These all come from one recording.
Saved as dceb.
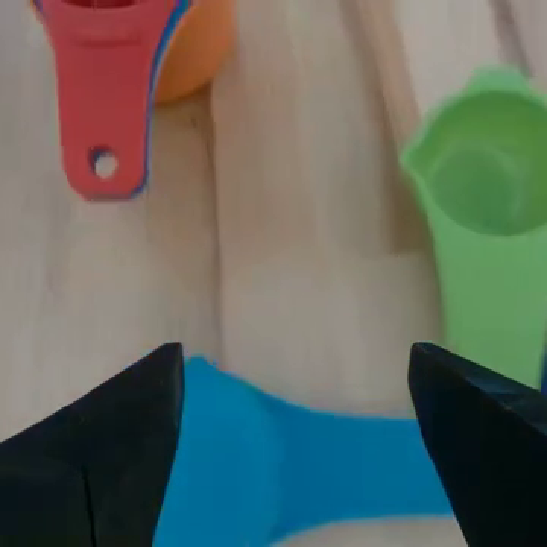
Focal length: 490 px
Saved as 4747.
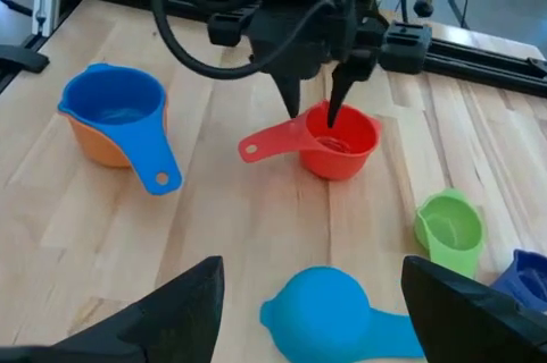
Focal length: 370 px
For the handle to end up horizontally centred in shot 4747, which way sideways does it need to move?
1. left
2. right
2
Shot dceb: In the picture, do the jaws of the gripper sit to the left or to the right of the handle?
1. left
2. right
2
